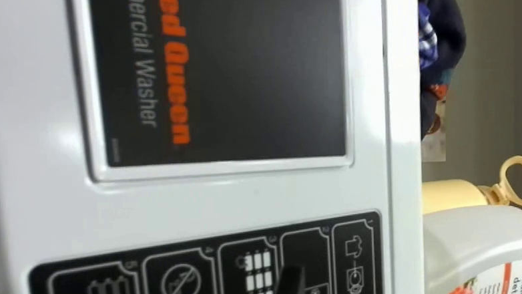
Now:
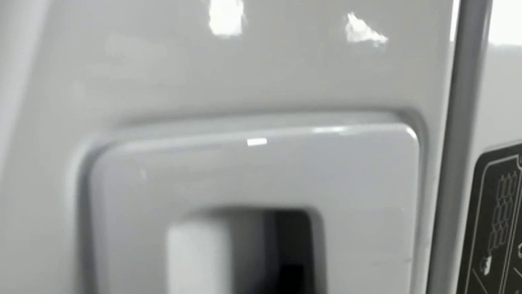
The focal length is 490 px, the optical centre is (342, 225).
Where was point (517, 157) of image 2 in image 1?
[119, 263]
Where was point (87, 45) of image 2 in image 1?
out of view
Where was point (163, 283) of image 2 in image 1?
out of view
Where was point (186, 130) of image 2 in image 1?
out of view
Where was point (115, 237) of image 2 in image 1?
out of view
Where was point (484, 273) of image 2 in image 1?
out of view
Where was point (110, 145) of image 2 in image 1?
out of view
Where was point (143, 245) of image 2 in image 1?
out of view
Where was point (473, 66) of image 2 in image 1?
out of view
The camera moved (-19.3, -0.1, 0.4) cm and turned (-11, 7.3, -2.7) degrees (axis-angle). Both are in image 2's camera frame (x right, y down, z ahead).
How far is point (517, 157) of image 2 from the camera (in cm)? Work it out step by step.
Same point in image 1: (119, 263)
Lens distortion: small
Corrected for the turn = (119, 263) rotated by (11, -7.3, 2.7) degrees = (37, 155)
Shift in x = 37 - 517 = -480 px
Pixels from centre = 37 - 342 = -305 px
Depth = (focal length · move right - pixels from centre · move ahead) / shift = (490 · (-19.3) - (-305) · 0.4) / (-480) = (-9457 - (-122)) / (-480) = -9335 / (-480) = 19.4 cm
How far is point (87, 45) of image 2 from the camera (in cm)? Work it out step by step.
Same point in image 1: out of view, so can't triangulate
Depth by eye ≈ 8.8 cm
